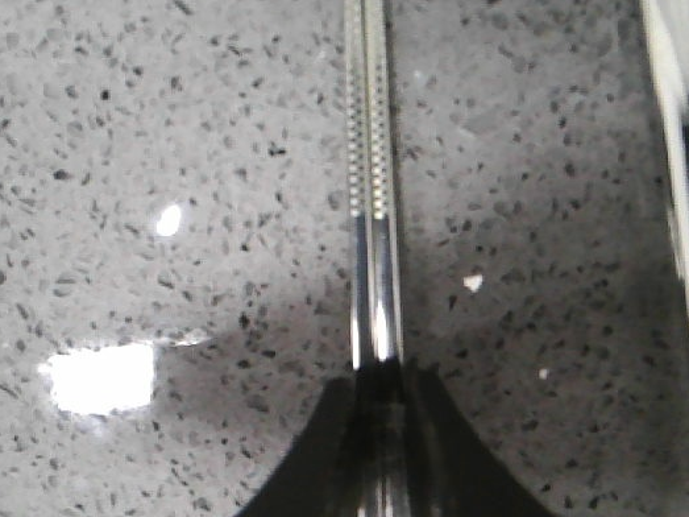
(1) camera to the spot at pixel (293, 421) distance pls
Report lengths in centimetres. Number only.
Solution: 12.7
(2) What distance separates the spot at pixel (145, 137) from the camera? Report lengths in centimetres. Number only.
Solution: 12.2
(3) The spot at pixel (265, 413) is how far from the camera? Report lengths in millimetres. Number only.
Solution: 128
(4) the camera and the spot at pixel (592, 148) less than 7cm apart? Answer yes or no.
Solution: no
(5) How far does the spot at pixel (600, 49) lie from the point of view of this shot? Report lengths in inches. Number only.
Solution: 4.5
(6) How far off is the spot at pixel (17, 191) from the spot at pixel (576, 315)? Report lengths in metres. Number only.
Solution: 0.107
